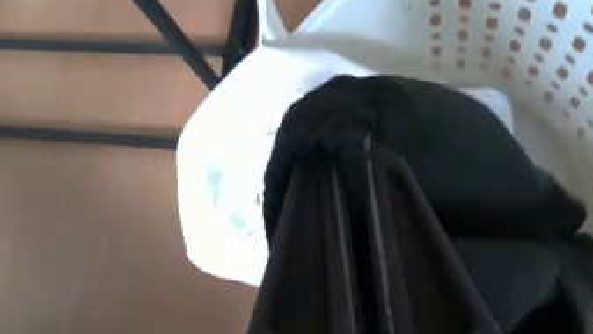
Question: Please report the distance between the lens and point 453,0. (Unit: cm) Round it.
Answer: 66cm

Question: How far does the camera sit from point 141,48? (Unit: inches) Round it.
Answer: 39in

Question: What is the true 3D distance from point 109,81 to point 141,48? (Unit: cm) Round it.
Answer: 8cm

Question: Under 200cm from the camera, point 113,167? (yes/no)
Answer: yes

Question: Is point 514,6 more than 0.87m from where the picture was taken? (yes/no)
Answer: no

